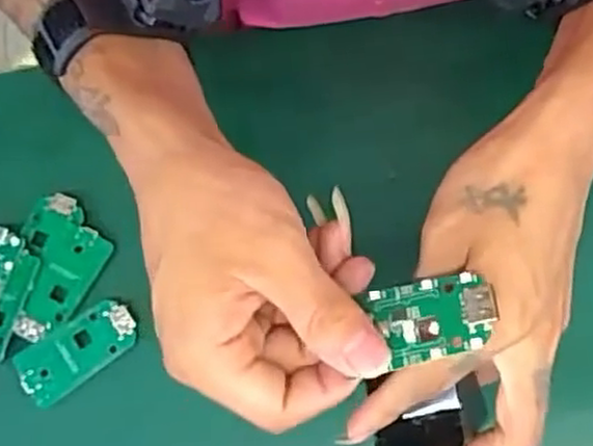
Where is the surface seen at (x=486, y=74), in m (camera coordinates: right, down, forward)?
(0.112, -0.087, 0.418)

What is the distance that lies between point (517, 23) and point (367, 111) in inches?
4.08

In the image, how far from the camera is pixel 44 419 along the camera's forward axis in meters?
0.42

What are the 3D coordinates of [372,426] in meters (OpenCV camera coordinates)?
(0.032, 0.081, 0.305)

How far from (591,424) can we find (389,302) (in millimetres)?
154

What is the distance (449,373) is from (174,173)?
0.13 metres

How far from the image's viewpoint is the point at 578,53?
11.55 inches

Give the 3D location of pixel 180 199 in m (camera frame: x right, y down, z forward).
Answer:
(-0.042, -0.010, 0.289)

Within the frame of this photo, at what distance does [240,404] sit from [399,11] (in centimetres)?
25.3

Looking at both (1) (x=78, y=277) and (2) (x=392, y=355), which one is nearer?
(2) (x=392, y=355)

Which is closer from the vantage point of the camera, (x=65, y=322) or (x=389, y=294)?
(x=389, y=294)

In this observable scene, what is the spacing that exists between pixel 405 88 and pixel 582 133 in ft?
0.54

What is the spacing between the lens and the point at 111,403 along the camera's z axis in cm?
41.9

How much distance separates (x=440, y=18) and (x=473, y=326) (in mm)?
224

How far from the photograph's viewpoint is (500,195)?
0.28m

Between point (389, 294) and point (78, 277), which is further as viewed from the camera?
point (78, 277)

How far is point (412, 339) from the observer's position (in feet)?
0.91

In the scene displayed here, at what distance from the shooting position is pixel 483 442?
0.30 m

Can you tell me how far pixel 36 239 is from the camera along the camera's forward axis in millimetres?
441

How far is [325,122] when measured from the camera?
44.9cm

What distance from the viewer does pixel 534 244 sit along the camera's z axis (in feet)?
0.91
